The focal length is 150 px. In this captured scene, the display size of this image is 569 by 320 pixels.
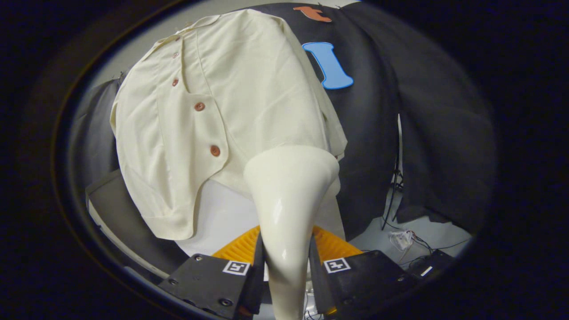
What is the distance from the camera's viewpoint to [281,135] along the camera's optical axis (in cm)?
17.3

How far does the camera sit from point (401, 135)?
0.614 meters

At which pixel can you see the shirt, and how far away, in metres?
(222, 102), 0.167 metres

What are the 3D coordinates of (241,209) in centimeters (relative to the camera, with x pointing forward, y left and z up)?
(18.1, 6.3, -6.7)

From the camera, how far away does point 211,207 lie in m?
0.179

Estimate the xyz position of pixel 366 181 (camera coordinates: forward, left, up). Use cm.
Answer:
(64.6, -39.1, -8.7)

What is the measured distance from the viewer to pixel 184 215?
0.173m

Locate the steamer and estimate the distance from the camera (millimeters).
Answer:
[288,200], 107 millimeters

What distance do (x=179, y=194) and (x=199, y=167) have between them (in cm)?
6.3

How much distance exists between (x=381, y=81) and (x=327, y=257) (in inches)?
28.87

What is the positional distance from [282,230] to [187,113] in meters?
0.210

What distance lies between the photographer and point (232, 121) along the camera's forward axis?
0.557ft

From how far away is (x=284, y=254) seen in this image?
0.090 m

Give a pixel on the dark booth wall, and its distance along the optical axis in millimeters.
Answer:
(382, 111), 498 millimeters

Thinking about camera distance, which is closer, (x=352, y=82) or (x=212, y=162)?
(x=212, y=162)

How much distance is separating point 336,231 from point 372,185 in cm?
60.6

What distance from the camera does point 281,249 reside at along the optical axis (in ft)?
0.305

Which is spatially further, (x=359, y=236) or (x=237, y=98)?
(x=359, y=236)

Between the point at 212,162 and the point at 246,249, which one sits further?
the point at 212,162

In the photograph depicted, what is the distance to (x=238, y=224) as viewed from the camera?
0.593ft
